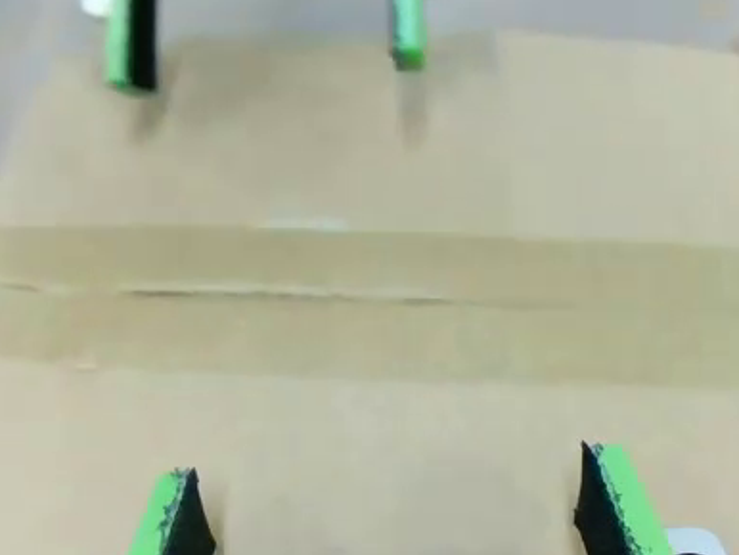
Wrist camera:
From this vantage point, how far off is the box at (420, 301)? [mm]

About 187 millimetres

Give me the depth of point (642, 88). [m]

About 0.232 metres

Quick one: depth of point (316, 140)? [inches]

About 8.8 inches

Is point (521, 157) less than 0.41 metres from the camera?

Yes

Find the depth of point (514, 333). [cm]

About 18.0 centimetres

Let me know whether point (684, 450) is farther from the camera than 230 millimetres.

No

